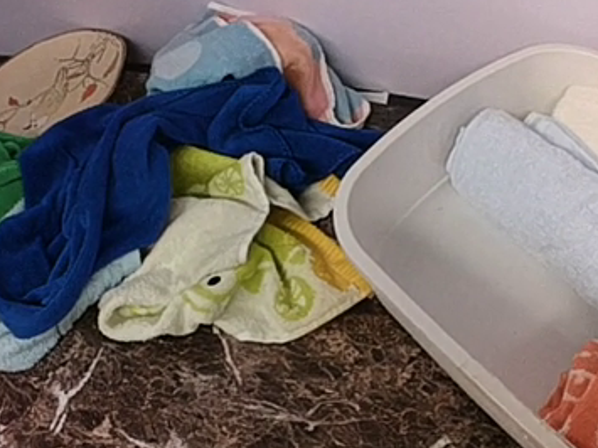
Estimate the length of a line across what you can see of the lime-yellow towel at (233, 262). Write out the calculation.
True span ≈ 12.6 cm
Endpoints: (233, 337), (235, 160)
Span in pixels = sqrt((235 - 233)^2 + (337 - 160)^2) = 177 px
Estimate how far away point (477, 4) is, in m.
0.424
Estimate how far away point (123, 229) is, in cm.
39.0
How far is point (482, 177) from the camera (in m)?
0.379
